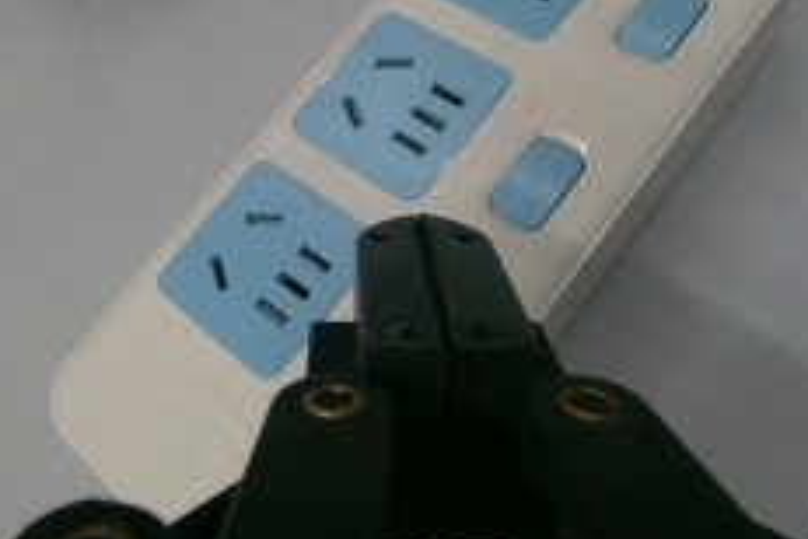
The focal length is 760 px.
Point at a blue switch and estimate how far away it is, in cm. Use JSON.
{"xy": [543, 176], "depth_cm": 13.9}
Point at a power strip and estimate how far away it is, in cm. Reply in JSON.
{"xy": [505, 106], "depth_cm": 14.6}
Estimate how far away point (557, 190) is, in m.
0.137
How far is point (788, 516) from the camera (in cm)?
13.3
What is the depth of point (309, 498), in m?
0.058
